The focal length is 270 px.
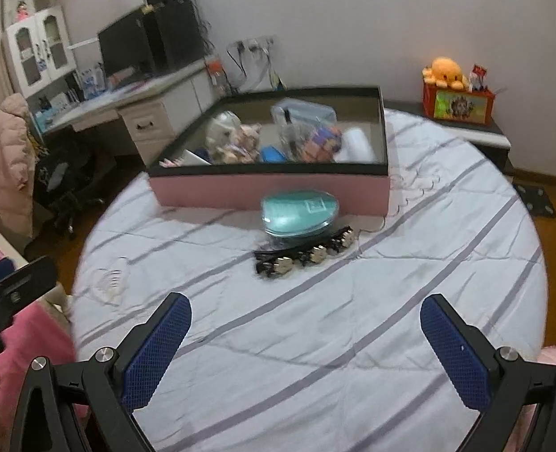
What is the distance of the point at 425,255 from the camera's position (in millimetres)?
212

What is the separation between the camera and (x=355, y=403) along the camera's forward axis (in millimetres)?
144

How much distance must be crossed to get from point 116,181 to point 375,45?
7.049ft

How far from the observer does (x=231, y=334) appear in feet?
0.653

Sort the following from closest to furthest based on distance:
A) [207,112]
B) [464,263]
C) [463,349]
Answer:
1. [463,349]
2. [464,263]
3. [207,112]

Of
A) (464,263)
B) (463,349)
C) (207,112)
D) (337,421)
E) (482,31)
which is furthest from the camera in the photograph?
(482,31)

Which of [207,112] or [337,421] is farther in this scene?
[207,112]

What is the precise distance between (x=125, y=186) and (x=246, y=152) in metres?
1.981

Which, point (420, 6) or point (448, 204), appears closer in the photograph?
point (448, 204)

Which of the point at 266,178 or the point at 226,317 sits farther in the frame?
the point at 266,178

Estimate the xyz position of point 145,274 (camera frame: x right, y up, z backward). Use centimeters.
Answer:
(-13.8, -5.0, -26.0)

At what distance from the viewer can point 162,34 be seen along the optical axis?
0.992m

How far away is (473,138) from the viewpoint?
0.868 metres

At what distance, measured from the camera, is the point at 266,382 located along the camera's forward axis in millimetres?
167

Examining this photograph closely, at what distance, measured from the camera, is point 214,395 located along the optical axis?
16.5 cm

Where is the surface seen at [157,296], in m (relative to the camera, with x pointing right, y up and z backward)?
(-0.115, -0.066, -0.237)

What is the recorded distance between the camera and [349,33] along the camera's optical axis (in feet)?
3.457

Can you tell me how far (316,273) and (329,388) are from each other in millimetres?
98

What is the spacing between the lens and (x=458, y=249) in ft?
0.678

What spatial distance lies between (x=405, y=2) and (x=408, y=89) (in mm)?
465

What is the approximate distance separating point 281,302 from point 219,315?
2.05 inches

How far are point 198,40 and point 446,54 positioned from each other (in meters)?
1.278

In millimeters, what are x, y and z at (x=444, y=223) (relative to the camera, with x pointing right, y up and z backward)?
(160, 2, -231)
